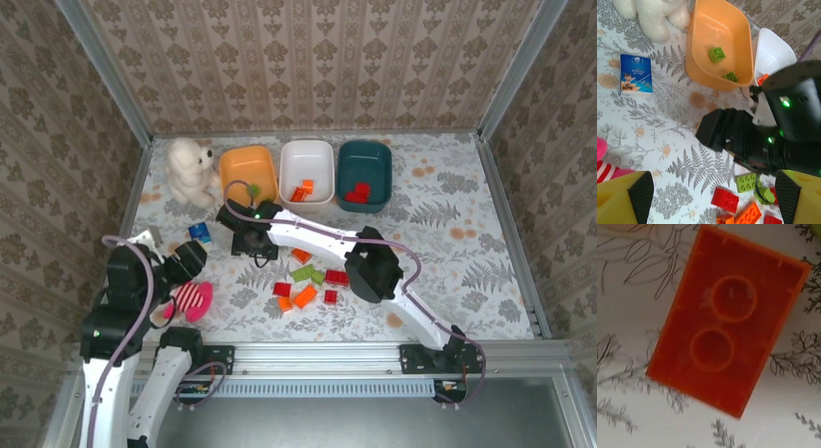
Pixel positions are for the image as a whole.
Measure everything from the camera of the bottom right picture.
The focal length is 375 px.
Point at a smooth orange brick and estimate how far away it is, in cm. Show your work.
Pixel: (727, 333)
Edges: (689, 394), (756, 245)
Size in the image = sqrt((756 - 689)**2 + (394 - 245)**2) = 163 px
Actual size ~ 4.6 cm
Distance from the camera = focal length * actual size / size in the image = 375 * 4.6 / 163 = 10.6 cm
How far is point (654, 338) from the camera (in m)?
0.135
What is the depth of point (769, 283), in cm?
10.1
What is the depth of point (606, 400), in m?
0.146
